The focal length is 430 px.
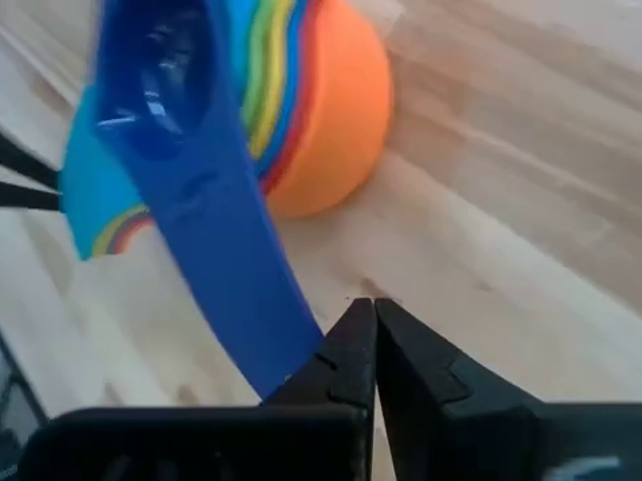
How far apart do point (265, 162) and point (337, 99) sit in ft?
0.091

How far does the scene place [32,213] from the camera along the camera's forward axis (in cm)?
33.4

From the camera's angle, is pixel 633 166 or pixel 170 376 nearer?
pixel 633 166

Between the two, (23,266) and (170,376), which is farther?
(23,266)

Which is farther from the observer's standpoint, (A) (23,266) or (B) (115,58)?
(A) (23,266)

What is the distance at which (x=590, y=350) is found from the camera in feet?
0.404

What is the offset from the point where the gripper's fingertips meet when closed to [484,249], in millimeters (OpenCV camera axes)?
(39, -16, 30)

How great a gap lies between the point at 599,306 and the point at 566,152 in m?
0.046

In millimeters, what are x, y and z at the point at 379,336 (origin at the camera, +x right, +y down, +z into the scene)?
(12, 19, 85)

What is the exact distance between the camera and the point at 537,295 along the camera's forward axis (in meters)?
0.131

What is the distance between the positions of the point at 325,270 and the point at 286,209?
0.124 ft

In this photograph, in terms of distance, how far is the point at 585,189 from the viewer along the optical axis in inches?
4.77

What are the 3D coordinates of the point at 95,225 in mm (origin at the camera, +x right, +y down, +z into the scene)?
(-84, -6, 163)

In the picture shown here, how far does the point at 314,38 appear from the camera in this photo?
0.118 meters

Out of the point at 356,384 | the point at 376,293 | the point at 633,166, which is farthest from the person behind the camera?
the point at 376,293

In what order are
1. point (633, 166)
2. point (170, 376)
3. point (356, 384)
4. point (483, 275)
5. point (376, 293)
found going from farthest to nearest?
point (170, 376) → point (376, 293) → point (483, 275) → point (633, 166) → point (356, 384)

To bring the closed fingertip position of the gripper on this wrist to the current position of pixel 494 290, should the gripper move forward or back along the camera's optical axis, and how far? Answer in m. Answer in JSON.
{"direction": "forward", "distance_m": 0.030}

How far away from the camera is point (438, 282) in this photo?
14.9 cm

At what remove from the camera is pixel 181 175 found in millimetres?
124

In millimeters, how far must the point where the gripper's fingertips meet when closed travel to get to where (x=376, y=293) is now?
56

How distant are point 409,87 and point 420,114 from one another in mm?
10

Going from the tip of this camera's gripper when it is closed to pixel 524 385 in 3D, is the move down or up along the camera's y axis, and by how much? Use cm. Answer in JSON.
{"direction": "down", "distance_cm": 2.7}

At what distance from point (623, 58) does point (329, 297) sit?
12.4 centimetres

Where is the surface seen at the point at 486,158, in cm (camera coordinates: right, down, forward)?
(5.3, -2.6, 13.7)

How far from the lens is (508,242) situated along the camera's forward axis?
135 mm

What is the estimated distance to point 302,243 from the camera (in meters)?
0.183

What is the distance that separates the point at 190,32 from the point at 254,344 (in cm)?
8.8
